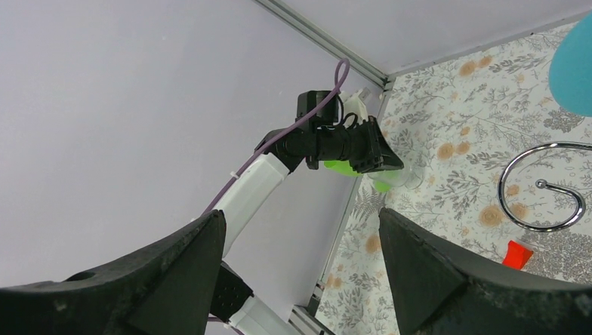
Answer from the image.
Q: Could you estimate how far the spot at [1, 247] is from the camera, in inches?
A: About 25in
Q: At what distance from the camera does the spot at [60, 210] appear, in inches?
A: About 27in
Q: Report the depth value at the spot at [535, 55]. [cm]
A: About 60cm
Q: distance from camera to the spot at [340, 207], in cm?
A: About 94cm
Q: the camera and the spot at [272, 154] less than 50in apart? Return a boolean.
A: True
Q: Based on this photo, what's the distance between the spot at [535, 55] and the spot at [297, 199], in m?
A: About 0.62m
